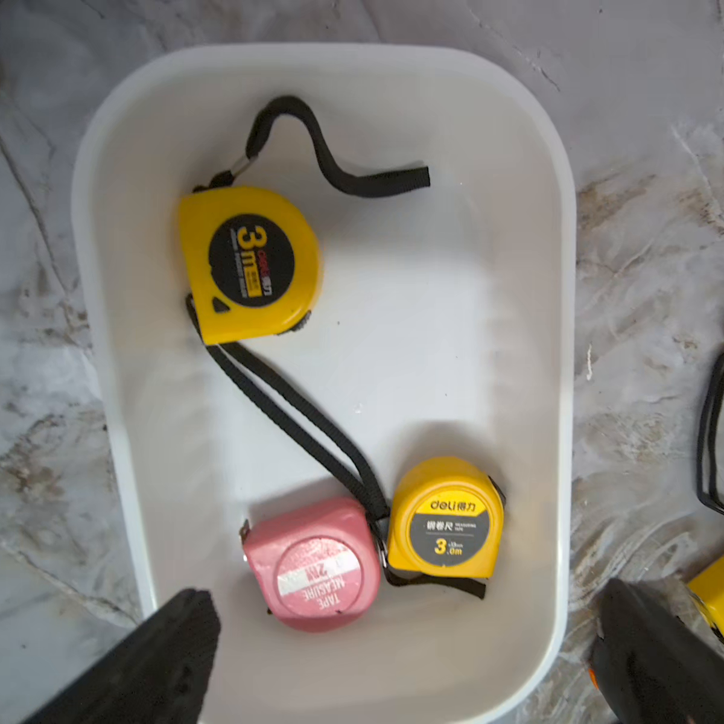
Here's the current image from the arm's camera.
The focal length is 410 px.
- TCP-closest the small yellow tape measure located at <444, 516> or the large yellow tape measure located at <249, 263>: the small yellow tape measure
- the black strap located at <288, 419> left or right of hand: left
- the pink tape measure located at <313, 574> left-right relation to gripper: left
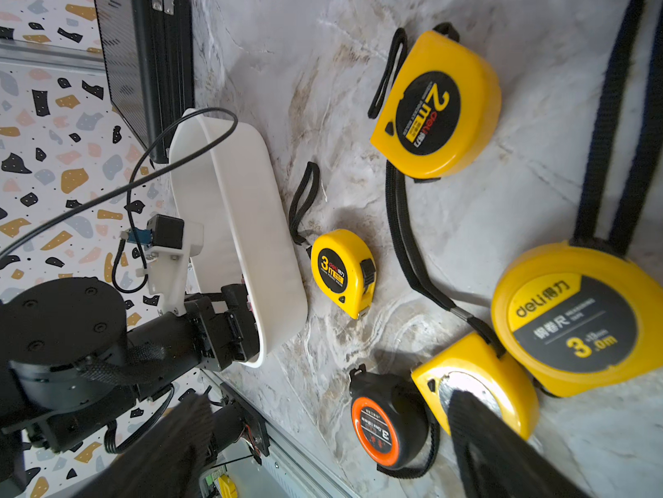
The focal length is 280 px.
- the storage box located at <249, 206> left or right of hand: left
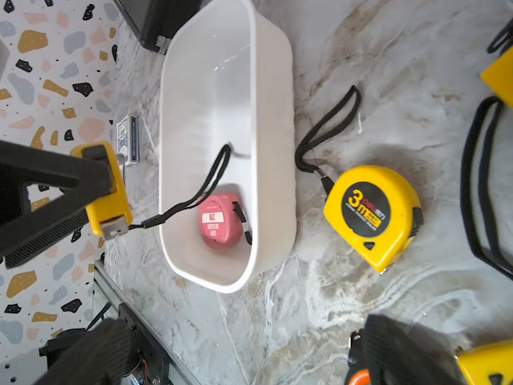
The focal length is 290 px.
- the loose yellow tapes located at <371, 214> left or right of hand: right
